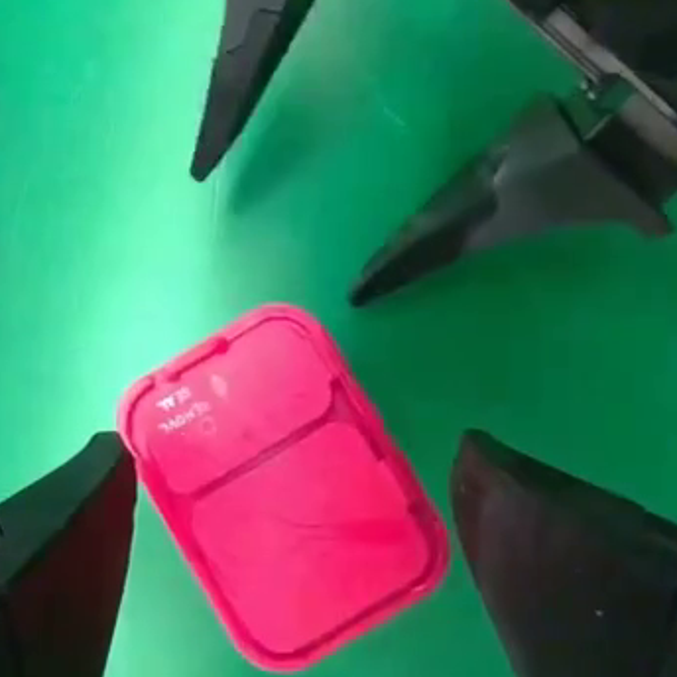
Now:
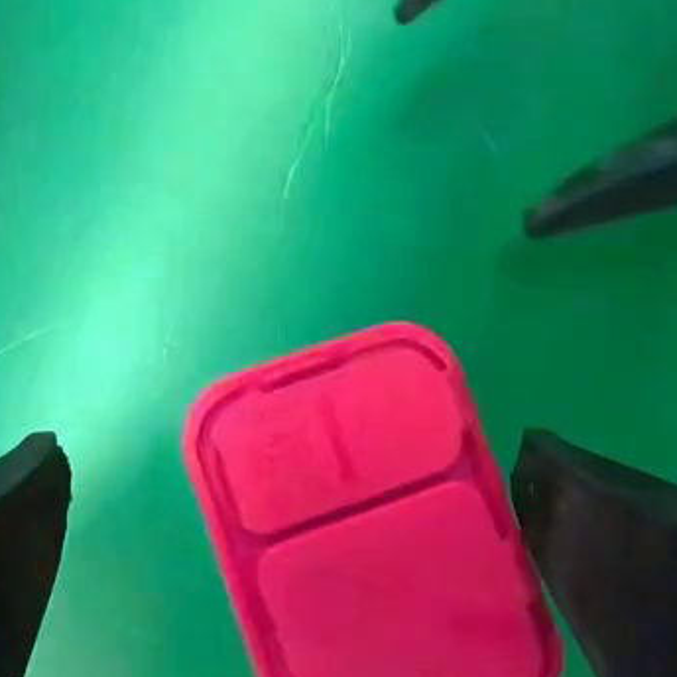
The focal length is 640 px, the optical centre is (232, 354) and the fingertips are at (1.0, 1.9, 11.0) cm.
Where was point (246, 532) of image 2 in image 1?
[175, 494]
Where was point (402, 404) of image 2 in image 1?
[279, 367]
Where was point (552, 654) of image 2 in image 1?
[437, 545]
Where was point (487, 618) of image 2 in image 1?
[378, 527]
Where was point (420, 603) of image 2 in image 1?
[318, 530]
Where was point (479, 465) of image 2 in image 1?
[351, 405]
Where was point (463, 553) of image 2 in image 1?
[350, 479]
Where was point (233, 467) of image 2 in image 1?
[157, 444]
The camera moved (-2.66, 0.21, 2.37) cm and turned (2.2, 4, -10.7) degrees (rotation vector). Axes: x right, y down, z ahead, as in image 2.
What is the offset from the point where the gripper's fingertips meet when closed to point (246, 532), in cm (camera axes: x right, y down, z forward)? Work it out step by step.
In image 1: (175, 494)
Lens distortion: small
With the camera's turn undone = (175, 494) rotated by (-2.2, -4, 10.7) degrees = (101, 504)
Shift in x = 101 - 246 = -145 px
Pixels from centre = 101 - 232 = -131 px
Depth = (focal length * move right - pixels from centre * move ahead) / shift = (640 * (-2.66) - (-131) * 2.37) / (-145) = (-1702.4 - (-310.47)) / (-145) = -1391.93 / (-145) = 9.6 cm
Right of the camera = (x - centre x) * depth / focal length = (246 - 232) * 9.6 / 640 = 0.2 cm
Down from the camera = (y - centre y) * depth / focal length = (532 - 354) * 9.6 / 640 = 2.7 cm
Offset = (right, down, depth) - fingertips = (0.2, 2.7, 9.6) - (1.0, 1.9, 11.0) = (-0.8, 0.8, -1.4) cm
Between the fingers? yes
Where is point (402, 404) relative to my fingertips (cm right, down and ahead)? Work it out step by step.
In image 1: (279, 367)
Lens distortion: small
With the camera's turn undone = (279, 367) rotated by (-2.2, -4, 10.7) degrees = (229, 396)
Shift in x = 229 - 402 = -173 px
Pixels from centre = 229 - 232 = -3 px
Depth = (focal length * move right - pixels from centre * move ahead) / shift = (640 * (-2.66) - (-3) * 2.37) / (-173) = (-1702.4 - (-7.11)) / (-173) = -1695.29 / (-173) = 9.8 cm
Right of the camera = (x - centre x) * depth / focal length = (402 - 232) * 9.8 / 640 = 2.6 cm
Down from the camera = (y - centre y) * depth / focal length = (404 - 354) * 9.8 / 640 = 0.8 cm
Offset = (right, down, depth) - fingertips = (2.6, 0.8, 9.8) - (1.0, 1.9, 11.0) = (1.6, -1.1, -1.2) cm
Between the fingers? maybe
